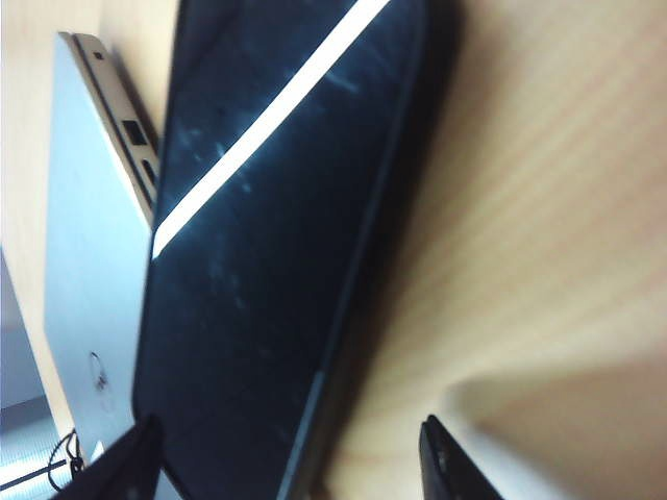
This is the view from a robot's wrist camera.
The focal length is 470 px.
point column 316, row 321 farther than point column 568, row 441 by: 1 inch
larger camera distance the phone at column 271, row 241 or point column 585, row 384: the phone at column 271, row 241
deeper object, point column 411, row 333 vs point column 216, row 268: point column 216, row 268
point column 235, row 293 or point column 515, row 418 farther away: point column 235, row 293
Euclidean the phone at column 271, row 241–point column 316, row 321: 1 inch
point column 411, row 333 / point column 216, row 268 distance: 2 inches
